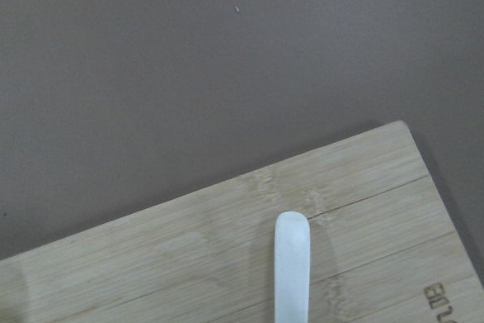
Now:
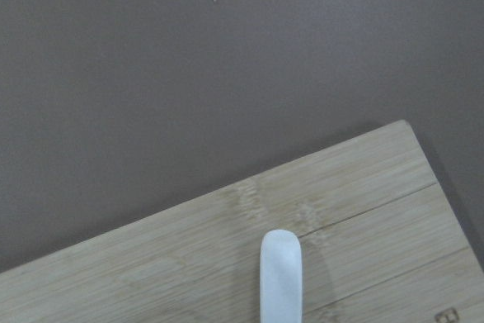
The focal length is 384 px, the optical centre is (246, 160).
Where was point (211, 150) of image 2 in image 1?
[232, 143]
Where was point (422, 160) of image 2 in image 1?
[416, 156]
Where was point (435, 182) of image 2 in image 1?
[427, 175]
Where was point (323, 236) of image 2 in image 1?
[329, 218]
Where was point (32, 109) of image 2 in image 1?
[77, 103]
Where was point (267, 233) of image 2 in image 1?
[280, 214]
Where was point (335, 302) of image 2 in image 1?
[338, 275]
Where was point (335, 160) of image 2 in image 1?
[340, 153]
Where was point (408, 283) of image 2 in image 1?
[401, 260]
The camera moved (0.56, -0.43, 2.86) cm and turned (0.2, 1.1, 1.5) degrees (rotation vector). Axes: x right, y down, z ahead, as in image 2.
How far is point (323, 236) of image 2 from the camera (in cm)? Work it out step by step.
Match in image 1: (329, 218)
Lens distortion: small
Without the rotation = (329, 218) rotated by (-0.2, -1.1, -1.5) degrees = (323, 217)
Disparity in y = 217 - 236 = -19 px
Pixels from centre = 217 - 160 = 57 px
Depth = (focal length * move down - pixels from centre * move ahead) / disparity = (384 * (-0.43) - 57 * 2.86) / (-19) = (-165.12 - 163.02) / (-19) = -328.14 / (-19) = 17.3 cm
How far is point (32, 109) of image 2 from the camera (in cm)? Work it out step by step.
Match in image 1: (77, 103)
Lens distortion: small
Without the rotation = (77, 103) rotated by (-0.2, -1.1, -1.5) degrees = (67, 108)
Disparity in x = 67 - 32 = 35 px
Pixels from centre = 67 - 246 = -179 px
Depth = (focal length * move right - pixels from centre * move ahead) / disparity = (384 * 0.56 - (-179) * 2.86) / 35 = (215.04 - (-511.94)) / 35 = 726.98 / 35 = 20.8 cm
